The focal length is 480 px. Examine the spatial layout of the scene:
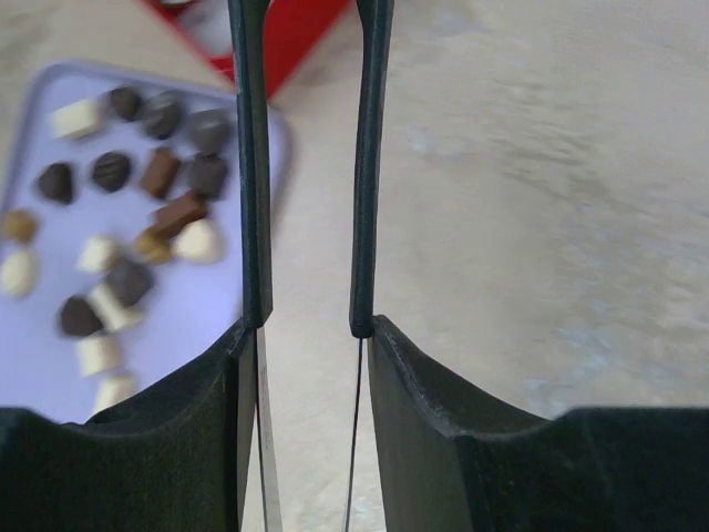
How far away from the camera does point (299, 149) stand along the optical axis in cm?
32.0

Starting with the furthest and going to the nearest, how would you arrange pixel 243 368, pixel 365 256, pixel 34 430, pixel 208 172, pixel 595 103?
pixel 208 172 → pixel 595 103 → pixel 365 256 → pixel 243 368 → pixel 34 430

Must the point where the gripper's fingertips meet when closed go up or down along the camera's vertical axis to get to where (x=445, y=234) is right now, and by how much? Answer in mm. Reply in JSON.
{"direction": "up", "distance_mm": 37}

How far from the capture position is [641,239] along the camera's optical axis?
0.28 meters

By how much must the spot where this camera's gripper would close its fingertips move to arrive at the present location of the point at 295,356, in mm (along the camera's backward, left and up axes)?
(-167, 27, -42)

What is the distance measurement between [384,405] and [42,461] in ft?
0.25

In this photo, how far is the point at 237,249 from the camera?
0.32 metres

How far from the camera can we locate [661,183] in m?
0.28

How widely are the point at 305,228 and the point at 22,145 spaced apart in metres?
0.24

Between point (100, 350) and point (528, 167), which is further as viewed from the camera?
point (100, 350)

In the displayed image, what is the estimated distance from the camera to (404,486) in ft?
0.27

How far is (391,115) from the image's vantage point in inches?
12.16

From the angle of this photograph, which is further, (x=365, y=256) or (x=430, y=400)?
(x=365, y=256)

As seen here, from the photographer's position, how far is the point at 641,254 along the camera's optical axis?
10.96 inches

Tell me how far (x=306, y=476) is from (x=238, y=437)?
0.24m

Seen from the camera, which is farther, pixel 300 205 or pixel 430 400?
pixel 300 205

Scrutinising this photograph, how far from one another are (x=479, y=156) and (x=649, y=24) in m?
0.12

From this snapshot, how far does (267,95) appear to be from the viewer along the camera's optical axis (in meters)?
0.32

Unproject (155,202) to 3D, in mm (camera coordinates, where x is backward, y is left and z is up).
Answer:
(-337, 143, 46)

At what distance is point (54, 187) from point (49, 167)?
16 mm

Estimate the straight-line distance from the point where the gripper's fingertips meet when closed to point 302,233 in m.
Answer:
0.17

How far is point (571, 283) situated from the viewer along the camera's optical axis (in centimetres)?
28.5

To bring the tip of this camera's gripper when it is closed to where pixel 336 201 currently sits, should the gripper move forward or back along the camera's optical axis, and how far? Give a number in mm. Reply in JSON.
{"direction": "forward", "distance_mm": 165}

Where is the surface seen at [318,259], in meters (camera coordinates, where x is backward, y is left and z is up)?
(-0.315, 0.024, 0.004)

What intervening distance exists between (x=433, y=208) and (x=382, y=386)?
20.6 cm

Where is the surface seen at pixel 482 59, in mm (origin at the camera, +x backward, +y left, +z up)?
(-299, -77, 125)

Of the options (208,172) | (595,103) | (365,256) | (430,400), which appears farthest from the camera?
(208,172)
